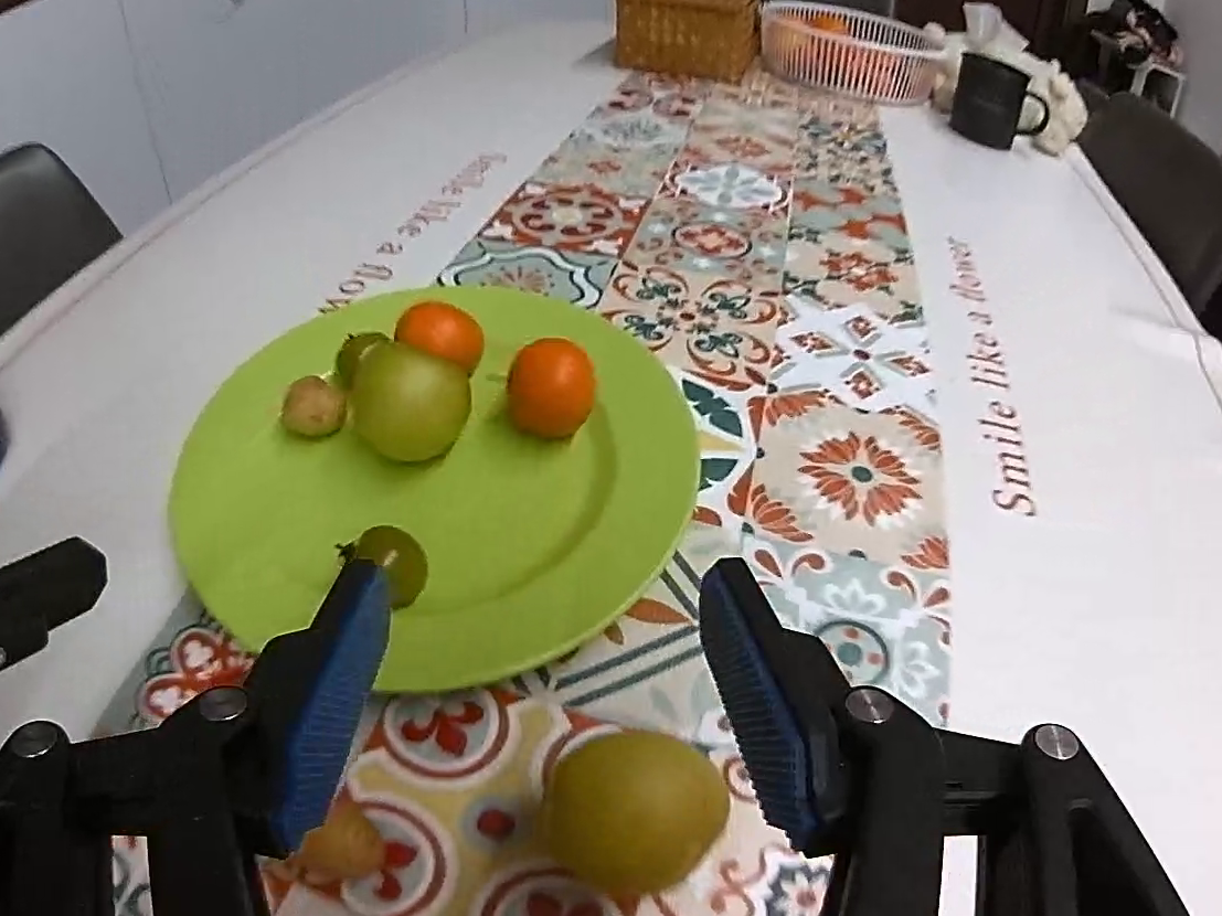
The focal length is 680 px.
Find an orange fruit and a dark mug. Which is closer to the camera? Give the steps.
Orange fruit: at (549, 389), depth ≈ 27.0 cm
Dark mug: at (990, 95), depth ≈ 57.5 cm
Compare the depths: 27.0 < 57.5
Closer: orange fruit
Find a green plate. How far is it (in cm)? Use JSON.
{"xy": [543, 538], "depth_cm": 25.2}
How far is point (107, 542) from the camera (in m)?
0.255
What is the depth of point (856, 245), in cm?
42.7
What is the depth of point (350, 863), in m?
0.151
